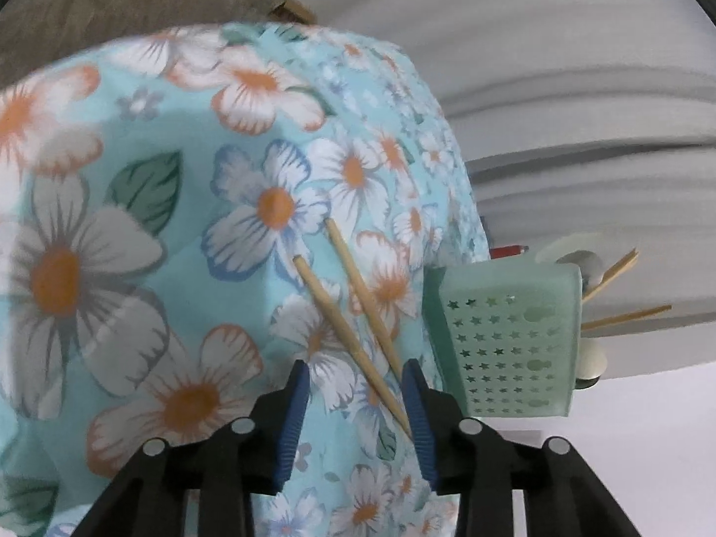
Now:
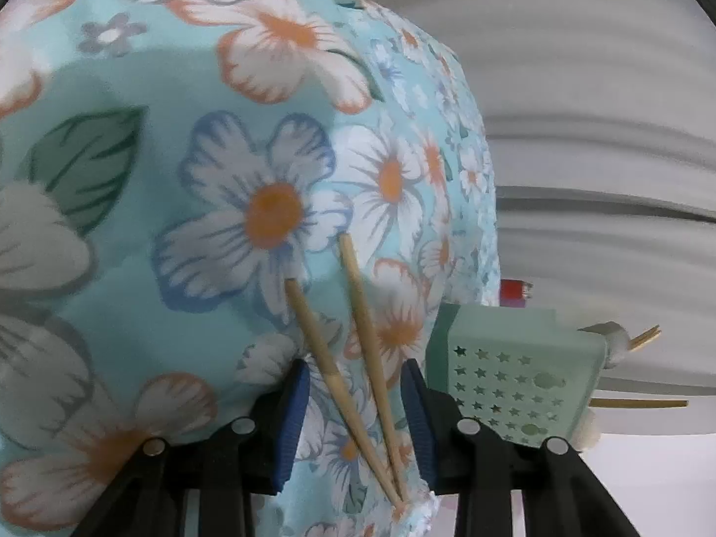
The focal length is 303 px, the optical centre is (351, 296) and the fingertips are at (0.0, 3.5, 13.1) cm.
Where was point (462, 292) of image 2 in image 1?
[449, 258]
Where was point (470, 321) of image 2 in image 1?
[456, 278]
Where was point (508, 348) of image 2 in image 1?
[494, 292]
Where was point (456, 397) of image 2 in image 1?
[461, 350]
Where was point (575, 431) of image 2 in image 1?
[578, 357]
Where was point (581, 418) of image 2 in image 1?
[578, 343]
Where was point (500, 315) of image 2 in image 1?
[482, 266]
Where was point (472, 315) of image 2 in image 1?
[458, 272]
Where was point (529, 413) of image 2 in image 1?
[529, 349]
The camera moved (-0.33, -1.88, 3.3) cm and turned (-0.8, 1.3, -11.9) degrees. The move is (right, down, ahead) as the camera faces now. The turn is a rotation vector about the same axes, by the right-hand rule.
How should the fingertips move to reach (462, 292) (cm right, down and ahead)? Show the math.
Match in image 1: (449, 258)
Lens distortion: small
With the camera's turn undone = (449, 258) rotated by (0.8, -1.3, 11.9) degrees = (448, 274)
Disparity in y = 274 - 292 = -18 px
Pixels from centre = 274 - 296 = -22 px
Depth = (focal length * move down - pixels from centre * move ahead) / disparity = (303 * (-1.88) - (-22) * 3.3) / (-18) = (-569.64 - (-72.6)) / (-18) = -497.04 / (-18) = 27.6 cm
Right of the camera: about 10.6 cm
Down from the camera: about -0.4 cm
From the fingertips = (right, down, depth) - fingertips = (10.6, -0.4, 27.6) - (0.0, 3.5, 13.1) = (10.6, -3.9, 14.5) cm
Is that point where the fingertips would close? no
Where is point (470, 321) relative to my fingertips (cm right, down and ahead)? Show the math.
Match in image 1: (456, 278)
Lens distortion: too large to triangulate
Depth by eye: about 21.0 cm
Right of the camera: about 8.7 cm
Down from the camera: about 1.9 cm
From the fingertips = (right, down, depth) - fingertips = (8.7, 1.9, 21.0) - (0.0, 3.5, 13.1) = (8.7, -1.6, 7.9) cm
Is that point where the fingertips would close? no
